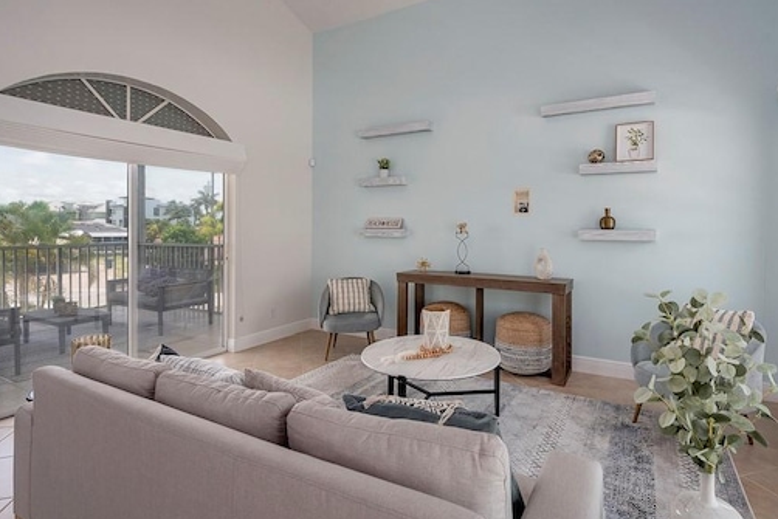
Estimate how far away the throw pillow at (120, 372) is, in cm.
160.3
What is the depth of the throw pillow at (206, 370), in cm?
167.1
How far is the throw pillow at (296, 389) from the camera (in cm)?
147.7
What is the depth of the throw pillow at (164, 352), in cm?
186.7
